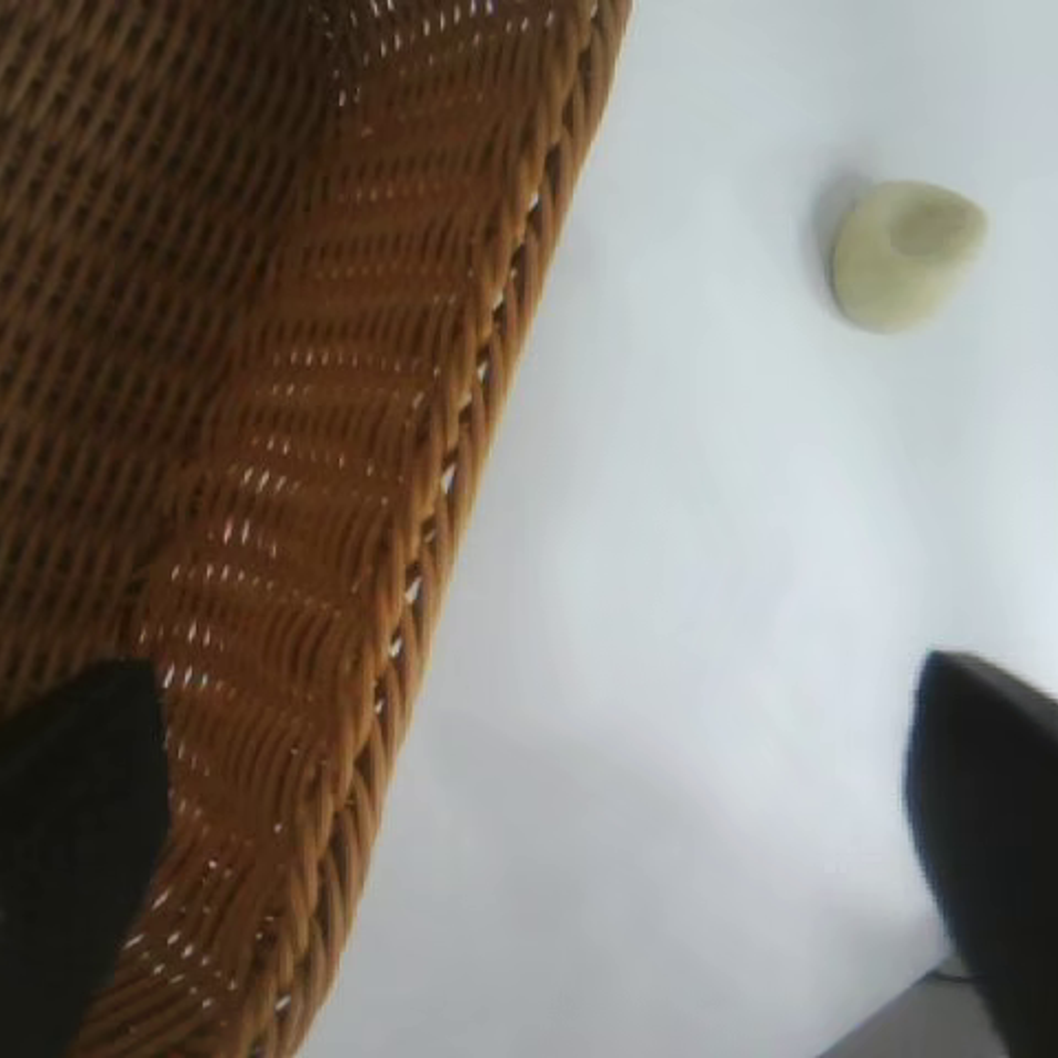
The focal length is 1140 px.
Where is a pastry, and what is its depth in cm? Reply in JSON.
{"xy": [902, 252], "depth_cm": 42.5}
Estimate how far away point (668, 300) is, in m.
0.40
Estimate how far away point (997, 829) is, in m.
0.10
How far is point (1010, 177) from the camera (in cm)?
53.9
